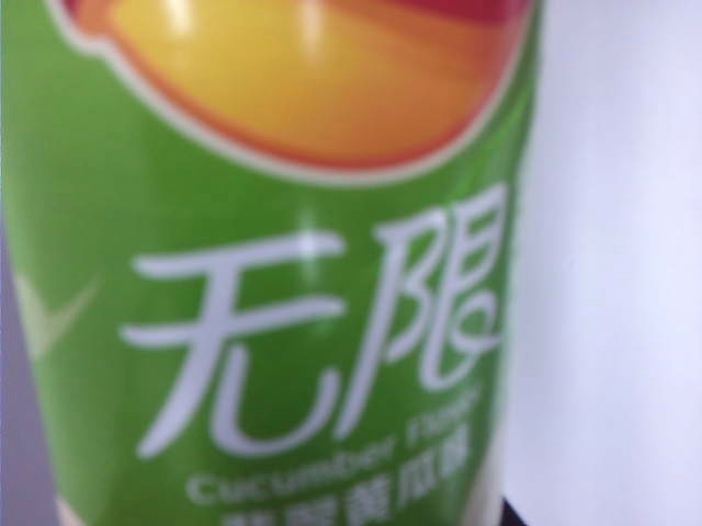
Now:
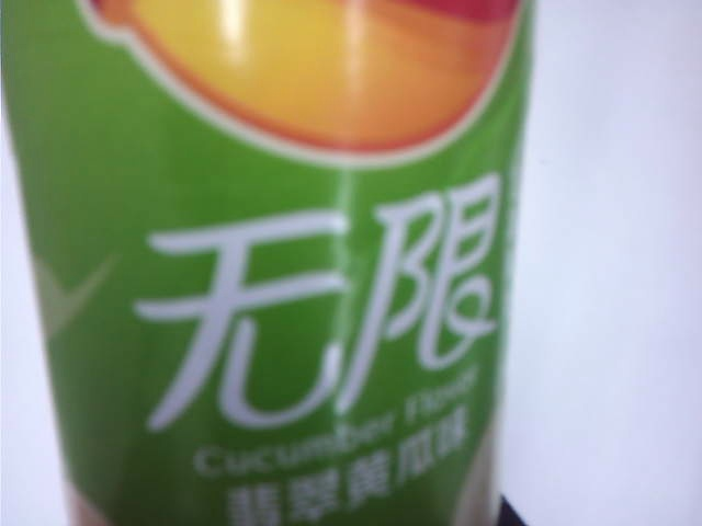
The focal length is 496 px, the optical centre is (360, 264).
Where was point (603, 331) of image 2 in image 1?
[657, 392]
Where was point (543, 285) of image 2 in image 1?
[596, 359]
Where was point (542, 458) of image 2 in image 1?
[625, 509]
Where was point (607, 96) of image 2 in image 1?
[616, 200]
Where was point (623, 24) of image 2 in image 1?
[618, 141]
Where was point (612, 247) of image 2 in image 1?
[649, 320]
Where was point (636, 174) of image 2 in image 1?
[656, 257]
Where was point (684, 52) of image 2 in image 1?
[677, 151]
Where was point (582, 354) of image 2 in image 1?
[643, 414]
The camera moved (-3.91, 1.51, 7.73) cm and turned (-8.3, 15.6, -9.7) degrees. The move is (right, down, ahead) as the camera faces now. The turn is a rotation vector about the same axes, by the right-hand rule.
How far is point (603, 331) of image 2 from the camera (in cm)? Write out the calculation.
In image 1: (657, 392)
Lens distortion: small
With the camera's turn undone = (657, 392) rotated by (8.3, -15.6, 9.7) degrees = (475, 339)
Disparity in x = 475 - 603 = -128 px
Pixels from centre = 475 - 360 = 115 px
Depth = (focal length · move right - pixels from centre · move ahead) / disparity = (496 · (-3.91) - 115 · 7.73) / (-128) = (-1939.36 - 888.95) / (-128) = -2828.31 / (-128) = 22.1 cm
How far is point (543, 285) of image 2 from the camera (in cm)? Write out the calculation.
In image 1: (596, 359)
Lens distortion: small
With the camera's turn undone = (596, 359) rotated by (8.3, -15.6, 9.7) degrees = (432, 305)
Disparity in x = 432 - 543 = -111 px
Pixels from centre = 432 - 360 = 72 px
Depth = (focal length · move right - pixels from centre · move ahead) / disparity = (496 · (-3.91) - 72 · 7.73) / (-111) = (-1939.36 - 556.56) / (-111) = -2495.92 / (-111) = 22.5 cm
